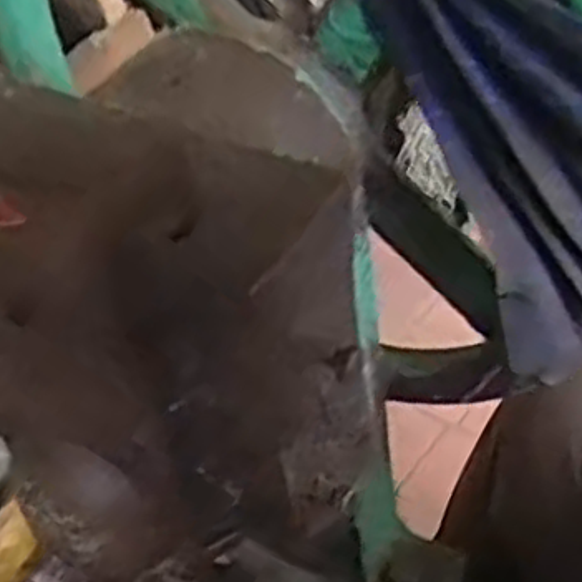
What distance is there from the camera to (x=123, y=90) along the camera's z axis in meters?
0.413

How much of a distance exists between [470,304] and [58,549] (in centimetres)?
22.1

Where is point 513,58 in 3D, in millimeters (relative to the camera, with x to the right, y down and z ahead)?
(82, -85, 380)

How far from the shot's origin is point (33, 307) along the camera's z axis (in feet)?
1.144

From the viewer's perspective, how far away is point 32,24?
1.722 ft

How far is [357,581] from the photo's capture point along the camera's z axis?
572mm

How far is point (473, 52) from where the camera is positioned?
38.9cm

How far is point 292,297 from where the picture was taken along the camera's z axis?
333mm

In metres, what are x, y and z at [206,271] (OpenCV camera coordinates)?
(-0.026, -0.006, 0.324)

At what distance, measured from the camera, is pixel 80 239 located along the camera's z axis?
31.7 cm

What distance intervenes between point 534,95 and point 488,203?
59mm

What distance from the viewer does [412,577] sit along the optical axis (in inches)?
23.32

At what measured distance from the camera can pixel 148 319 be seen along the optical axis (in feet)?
1.079

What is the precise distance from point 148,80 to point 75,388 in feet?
0.414

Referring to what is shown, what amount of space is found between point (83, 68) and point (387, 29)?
439 millimetres

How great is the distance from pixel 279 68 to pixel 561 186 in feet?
0.395

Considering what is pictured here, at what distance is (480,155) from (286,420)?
143mm

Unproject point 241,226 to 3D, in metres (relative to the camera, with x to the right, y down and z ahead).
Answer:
(-0.015, -0.019, 0.323)
